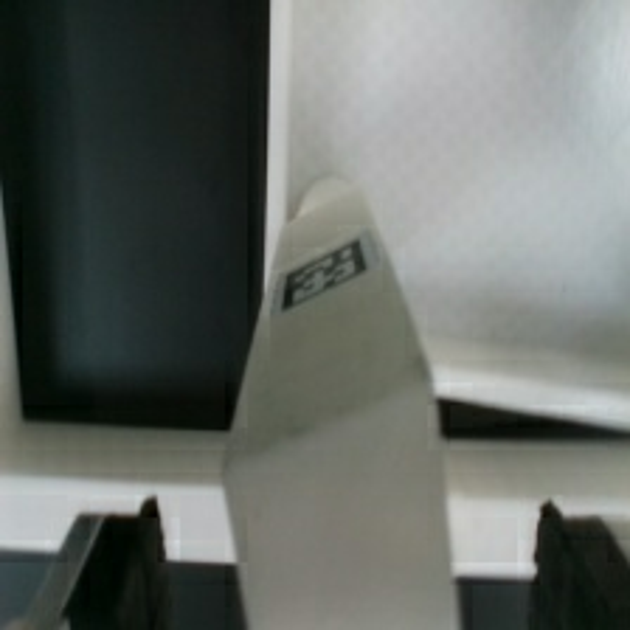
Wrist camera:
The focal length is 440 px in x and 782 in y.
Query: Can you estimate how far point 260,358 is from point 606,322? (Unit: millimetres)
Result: ~182 millimetres
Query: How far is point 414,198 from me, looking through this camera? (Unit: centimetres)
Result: Depth: 19.2 centimetres.
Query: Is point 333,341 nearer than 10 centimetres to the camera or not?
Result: yes
